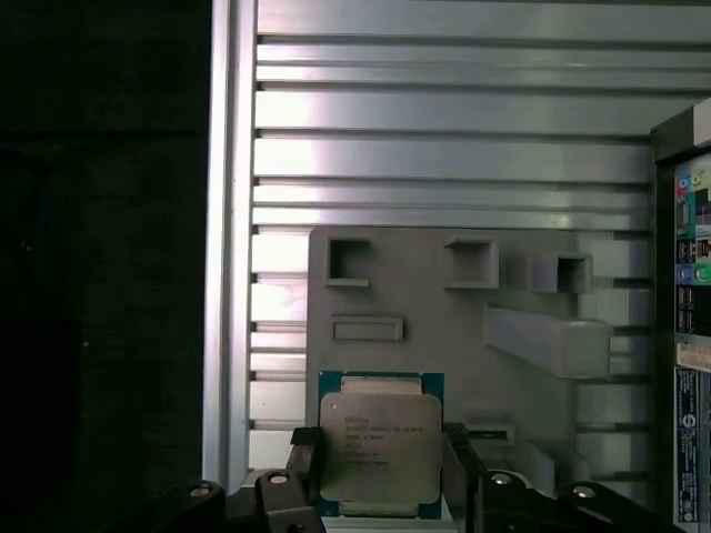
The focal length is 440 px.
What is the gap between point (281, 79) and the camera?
1.199 ft

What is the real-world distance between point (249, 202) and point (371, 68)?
5.94 inches

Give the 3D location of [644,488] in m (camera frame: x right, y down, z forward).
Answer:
(0.239, 0.178, 0.357)

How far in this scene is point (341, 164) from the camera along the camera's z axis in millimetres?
363

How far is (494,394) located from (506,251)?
116 millimetres

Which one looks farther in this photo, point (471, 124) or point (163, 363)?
point (163, 363)

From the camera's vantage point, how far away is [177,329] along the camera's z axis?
1.19 m

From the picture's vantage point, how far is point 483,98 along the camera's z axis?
0.36 meters

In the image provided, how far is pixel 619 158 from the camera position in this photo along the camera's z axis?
1.191 feet

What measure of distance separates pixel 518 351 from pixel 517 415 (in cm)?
9.6

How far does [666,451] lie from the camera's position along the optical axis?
342 millimetres

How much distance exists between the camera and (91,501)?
1.17m

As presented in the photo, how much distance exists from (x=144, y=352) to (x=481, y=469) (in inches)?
48.41

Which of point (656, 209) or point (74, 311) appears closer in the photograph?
point (656, 209)

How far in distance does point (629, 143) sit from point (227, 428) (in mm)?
410

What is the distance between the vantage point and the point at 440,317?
1.159 ft

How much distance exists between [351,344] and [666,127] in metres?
0.30

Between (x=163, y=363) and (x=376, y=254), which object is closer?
(x=376, y=254)

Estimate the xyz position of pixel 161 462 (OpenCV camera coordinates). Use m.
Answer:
(-0.515, 0.515, 1.176)

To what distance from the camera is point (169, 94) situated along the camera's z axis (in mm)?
1200

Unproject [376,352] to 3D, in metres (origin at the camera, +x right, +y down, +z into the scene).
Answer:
(0.018, 0.064, 0.349)
